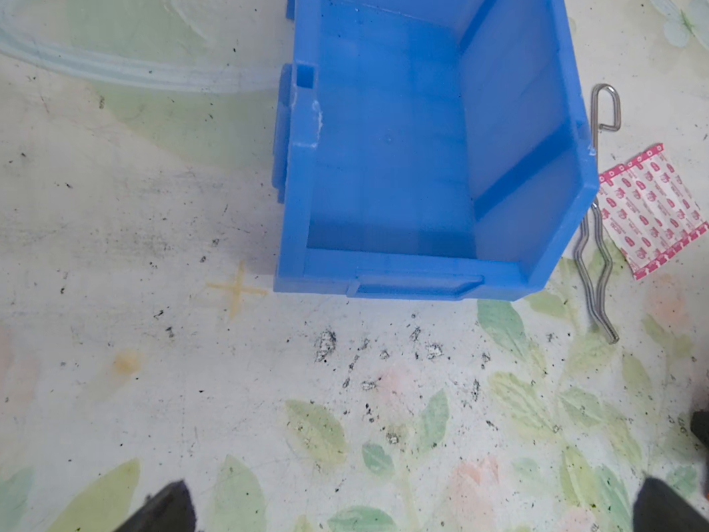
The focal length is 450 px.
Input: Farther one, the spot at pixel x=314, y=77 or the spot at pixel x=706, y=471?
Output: spot at pixel x=706, y=471
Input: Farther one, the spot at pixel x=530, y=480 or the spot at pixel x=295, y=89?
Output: spot at pixel x=530, y=480
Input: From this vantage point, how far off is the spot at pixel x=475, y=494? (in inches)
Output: 10.7
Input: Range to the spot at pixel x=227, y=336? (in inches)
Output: 10.6
